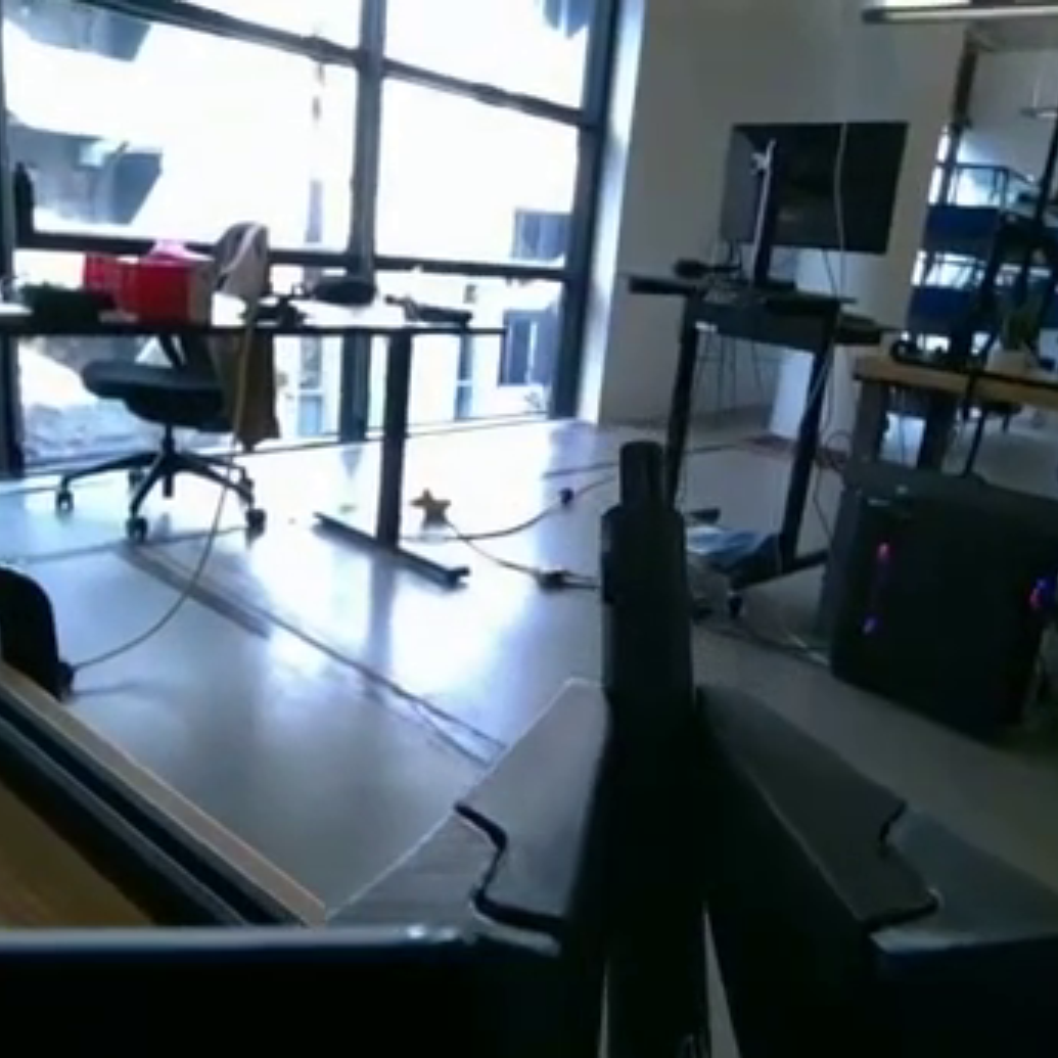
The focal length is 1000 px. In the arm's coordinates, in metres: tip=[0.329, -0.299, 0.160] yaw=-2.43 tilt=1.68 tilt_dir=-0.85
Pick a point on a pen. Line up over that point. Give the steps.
Pen: pixel (639, 617)
Where the gripper would land: (661, 721)
Error right in the image ≈ -0.004 m
Error up in the image ≈ 0.000 m
Image right, in the arm's axes = (cos(yaw), sin(yaw)) = (cos(-2.43), sin(-2.43)) = (-0.757, -0.653)
Image up, in the arm's axes = (-sin(yaw), cos(yaw)) = (0.653, -0.757)
Move = error right × image right + error up × image up = -0.004 × (-0.757, -0.653) + 0.000 × (0.653, -0.757) = (0.003, 0.003) m
New position = tip + move = (0.329, -0.299) + (0.003, 0.003) = (0.332, -0.296) m
Distance to move = √(0.003² + 0.003²) = 0.004 m
Lined up before moving (within 0.02 m)? 0.004 < 0.02, so yes
